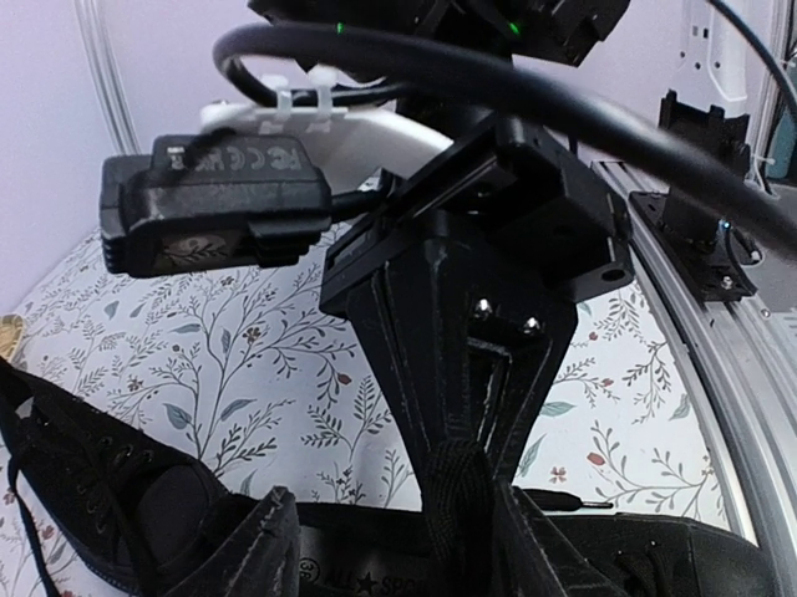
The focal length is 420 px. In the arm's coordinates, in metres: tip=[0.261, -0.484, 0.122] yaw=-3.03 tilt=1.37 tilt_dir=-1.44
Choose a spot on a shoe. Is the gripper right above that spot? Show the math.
Shoe: at (142, 510)
Where the gripper would land: (415, 587)
Gap right in the image ≈ -0.129 m
Gap up in the image ≈ 0.020 m
Image right, in the arm's axes = (cos(yaw), sin(yaw)) = (cos(-3.03), sin(-3.03)) = (-0.994, -0.111)
Image up, in the arm's axes = (-sin(yaw), cos(yaw)) = (0.111, -0.994)
Move = gap right × image right + gap up × image up = -0.129 × (-0.994, -0.111) + 0.020 × (0.111, -0.994) = (0.130, -0.006) m
Target = tip + move = (0.261, -0.484) + (0.130, -0.006) = (0.391, -0.490) m
Distance to move = √(0.130² + (-0.006)²) = 0.130 m
Lined up (within 0.02 m)? 0.130 ≥ 0.02, so no
